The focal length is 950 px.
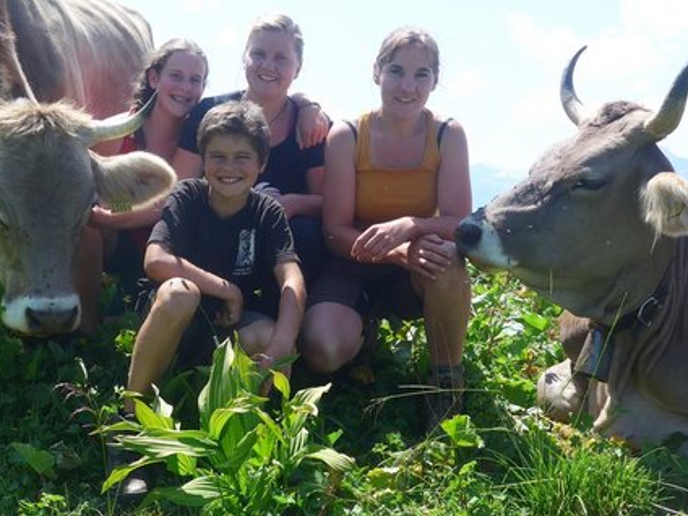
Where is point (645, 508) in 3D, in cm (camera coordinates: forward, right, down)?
(385, 119, 99)

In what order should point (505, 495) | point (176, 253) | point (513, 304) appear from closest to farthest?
point (505, 495), point (176, 253), point (513, 304)

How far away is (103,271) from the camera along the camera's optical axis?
6.08 m

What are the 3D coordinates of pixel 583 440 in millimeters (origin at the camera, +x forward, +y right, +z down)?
(4465, 1099, 840)

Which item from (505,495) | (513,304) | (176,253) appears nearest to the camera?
(505,495)

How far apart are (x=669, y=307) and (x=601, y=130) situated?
3.19 feet

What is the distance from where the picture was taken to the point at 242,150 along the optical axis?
4.76m

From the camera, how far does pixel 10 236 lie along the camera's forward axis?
4.91m

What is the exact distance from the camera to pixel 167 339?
4308mm

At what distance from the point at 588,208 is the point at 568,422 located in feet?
3.70

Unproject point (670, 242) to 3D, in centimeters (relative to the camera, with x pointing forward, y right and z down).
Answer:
(502, 168, -8)

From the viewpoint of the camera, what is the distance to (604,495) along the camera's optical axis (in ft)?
12.7

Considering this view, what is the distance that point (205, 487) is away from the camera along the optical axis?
3.66m

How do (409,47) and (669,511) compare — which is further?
(409,47)

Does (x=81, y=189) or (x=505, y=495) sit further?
(x=81, y=189)

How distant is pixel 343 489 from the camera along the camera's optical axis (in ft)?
12.9

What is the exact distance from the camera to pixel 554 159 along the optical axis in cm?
504

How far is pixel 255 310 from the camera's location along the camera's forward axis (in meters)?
4.92

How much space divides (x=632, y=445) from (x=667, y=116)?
1.61 metres

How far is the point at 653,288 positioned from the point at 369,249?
147cm

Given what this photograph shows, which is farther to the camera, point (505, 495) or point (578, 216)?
point (578, 216)

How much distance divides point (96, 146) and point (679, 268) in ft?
12.2

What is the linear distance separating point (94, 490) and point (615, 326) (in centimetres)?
274
